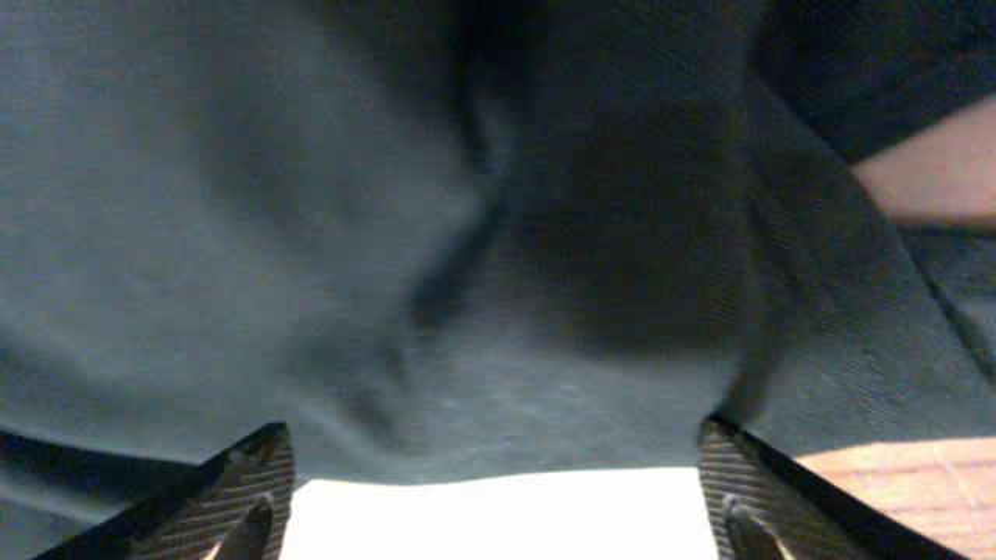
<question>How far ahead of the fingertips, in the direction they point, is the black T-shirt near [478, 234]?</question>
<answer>Around 20 mm forward.</answer>
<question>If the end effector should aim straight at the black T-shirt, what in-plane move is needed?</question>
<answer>Shift 3 mm left and 38 mm up.</answer>
